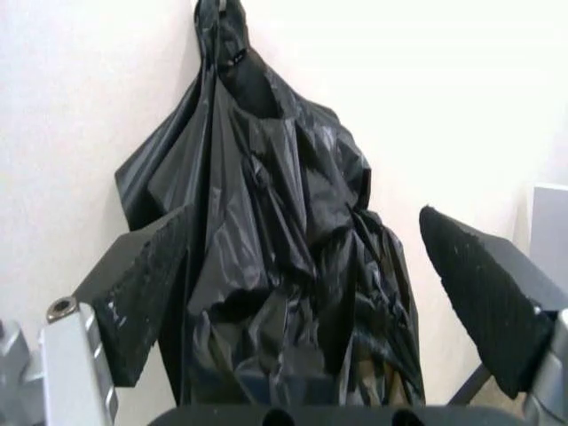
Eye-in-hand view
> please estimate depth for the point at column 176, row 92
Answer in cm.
About 32.8 centimetres from the camera.
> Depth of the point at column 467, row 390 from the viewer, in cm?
I'd estimate 84.8 centimetres.
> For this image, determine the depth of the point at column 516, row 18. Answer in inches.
Looks like 28.4 inches.
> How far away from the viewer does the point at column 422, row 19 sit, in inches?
Depth: 21.2 inches.
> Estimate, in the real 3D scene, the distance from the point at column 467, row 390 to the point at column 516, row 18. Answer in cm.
Estimated: 77.4 centimetres.
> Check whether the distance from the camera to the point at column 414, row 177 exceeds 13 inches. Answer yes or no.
Yes.
